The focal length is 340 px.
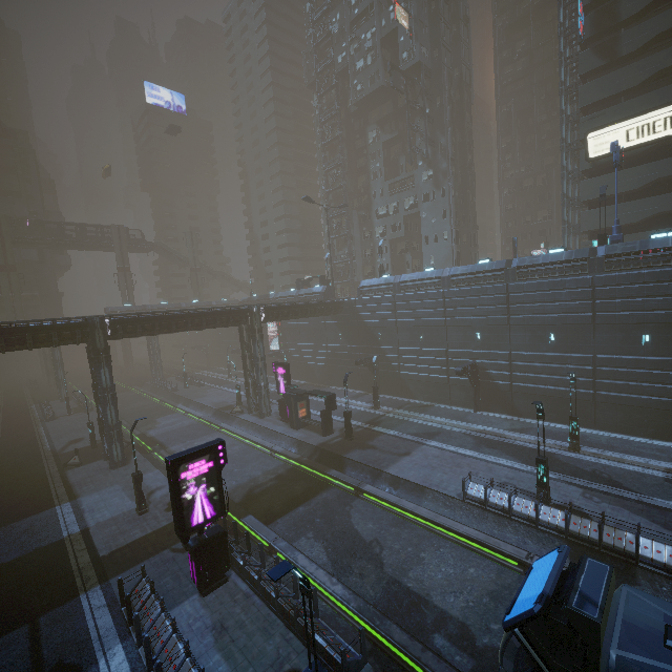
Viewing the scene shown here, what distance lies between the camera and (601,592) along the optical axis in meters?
7.36

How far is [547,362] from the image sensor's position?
2786 centimetres

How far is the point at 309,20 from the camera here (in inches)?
2383

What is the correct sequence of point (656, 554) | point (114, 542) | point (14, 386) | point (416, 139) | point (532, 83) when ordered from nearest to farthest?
point (656, 554) → point (114, 542) → point (416, 139) → point (532, 83) → point (14, 386)

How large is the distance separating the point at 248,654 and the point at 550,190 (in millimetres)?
70552

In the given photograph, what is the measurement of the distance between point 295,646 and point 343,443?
16.4 metres

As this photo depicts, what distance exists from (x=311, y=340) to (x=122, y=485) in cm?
2991

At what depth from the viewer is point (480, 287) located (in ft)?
102

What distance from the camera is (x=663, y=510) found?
54.3 feet

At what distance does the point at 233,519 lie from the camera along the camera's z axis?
66.5ft

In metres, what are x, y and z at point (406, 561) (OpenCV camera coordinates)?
(3.41, 10.83, 16.16)

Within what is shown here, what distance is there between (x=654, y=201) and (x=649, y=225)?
7.79ft

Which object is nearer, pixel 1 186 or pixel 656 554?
pixel 656 554

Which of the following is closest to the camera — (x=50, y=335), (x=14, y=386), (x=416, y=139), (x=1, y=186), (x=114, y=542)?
(x=114, y=542)

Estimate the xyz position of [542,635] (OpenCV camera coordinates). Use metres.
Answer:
(4.59, 6.67, 7.48)

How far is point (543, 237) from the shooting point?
59.2 metres

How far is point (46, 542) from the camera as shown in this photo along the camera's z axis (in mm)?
18188

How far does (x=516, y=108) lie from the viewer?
2398 inches

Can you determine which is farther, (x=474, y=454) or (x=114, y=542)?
(x=474, y=454)

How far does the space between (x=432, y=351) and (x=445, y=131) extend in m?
31.7

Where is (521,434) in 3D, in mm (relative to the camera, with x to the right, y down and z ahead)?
(14668, 7770, 26594)

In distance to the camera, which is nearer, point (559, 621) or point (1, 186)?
point (559, 621)

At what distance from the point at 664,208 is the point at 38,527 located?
173ft
